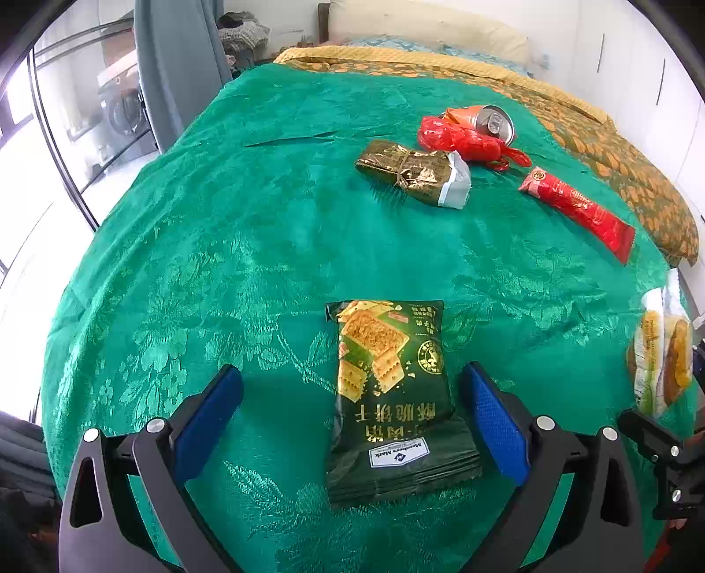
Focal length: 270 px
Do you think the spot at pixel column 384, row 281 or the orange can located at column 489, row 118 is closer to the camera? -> the spot at pixel column 384, row 281
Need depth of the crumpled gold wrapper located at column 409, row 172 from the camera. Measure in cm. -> 17.5 cm
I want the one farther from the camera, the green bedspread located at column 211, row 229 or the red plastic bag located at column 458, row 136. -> the red plastic bag
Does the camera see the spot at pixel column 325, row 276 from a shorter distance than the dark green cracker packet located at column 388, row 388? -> no
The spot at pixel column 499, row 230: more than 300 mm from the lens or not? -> no
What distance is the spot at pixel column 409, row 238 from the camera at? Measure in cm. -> 16.0 cm
